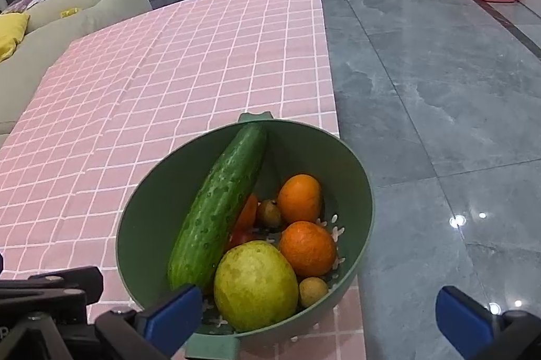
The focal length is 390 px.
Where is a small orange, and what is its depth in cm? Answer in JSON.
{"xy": [306, 244], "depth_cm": 29.3}
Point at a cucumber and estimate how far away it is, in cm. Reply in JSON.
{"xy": [227, 185], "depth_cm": 29.0}
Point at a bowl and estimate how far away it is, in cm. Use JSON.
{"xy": [298, 147], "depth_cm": 33.6}
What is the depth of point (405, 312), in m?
0.714
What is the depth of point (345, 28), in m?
1.519
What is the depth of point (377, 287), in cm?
76.1
